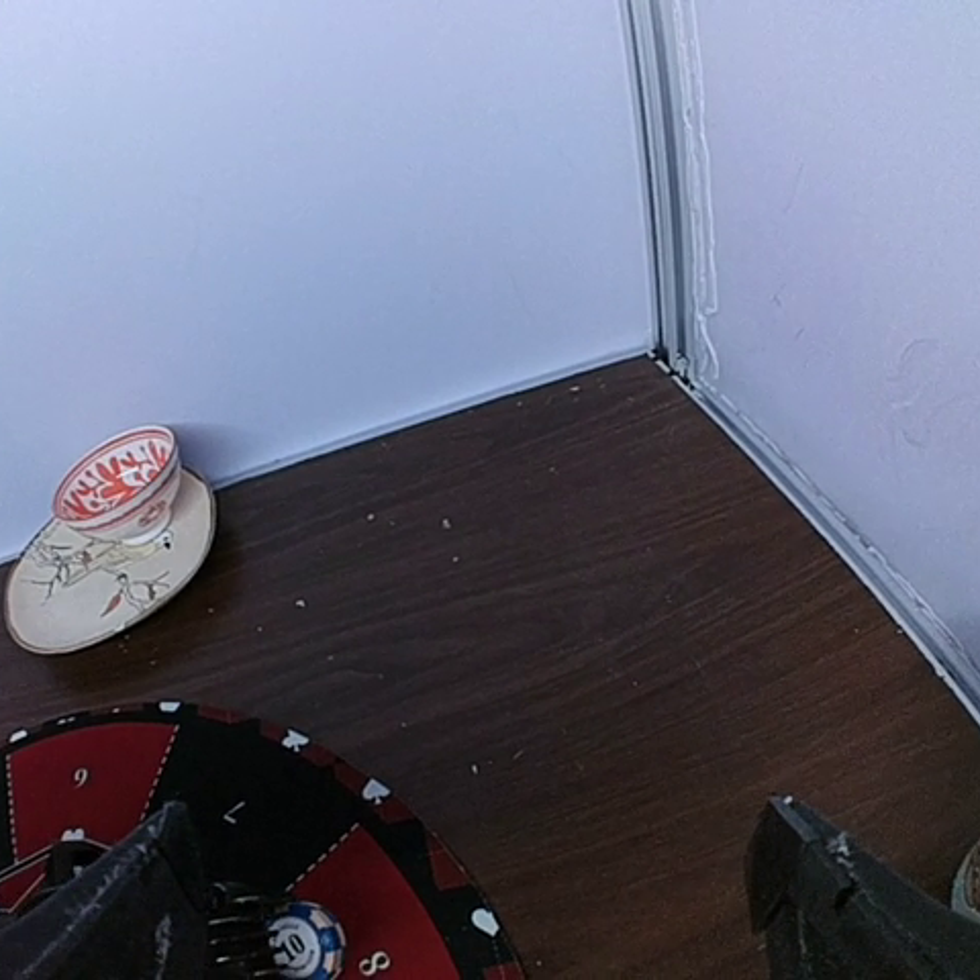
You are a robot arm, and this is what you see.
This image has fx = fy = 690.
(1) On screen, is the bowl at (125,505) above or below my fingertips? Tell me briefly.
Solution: In the shot, the bowl at (125,505) is above the fingertips.
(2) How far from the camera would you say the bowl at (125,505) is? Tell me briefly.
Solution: Depth: 45.2 centimetres.
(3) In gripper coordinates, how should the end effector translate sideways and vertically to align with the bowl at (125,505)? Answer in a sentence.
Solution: Move 24.7 centimetres left and 10.7 centimetres down.
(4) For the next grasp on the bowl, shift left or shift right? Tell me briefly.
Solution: Should be left.
